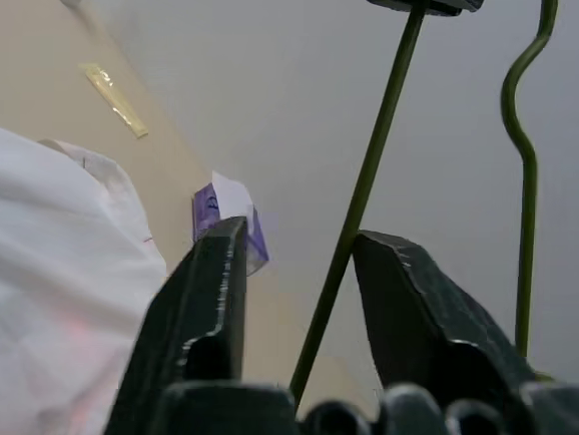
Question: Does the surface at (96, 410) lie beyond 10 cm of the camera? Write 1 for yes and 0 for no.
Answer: 1

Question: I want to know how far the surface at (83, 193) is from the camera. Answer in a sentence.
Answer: In camera coordinates, the surface at (83, 193) has a depth of 31.6 cm.

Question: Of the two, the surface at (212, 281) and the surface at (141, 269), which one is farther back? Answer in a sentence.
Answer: Between the surface at (212, 281) and the surface at (141, 269), the object deeper in the scene is the surface at (141, 269).

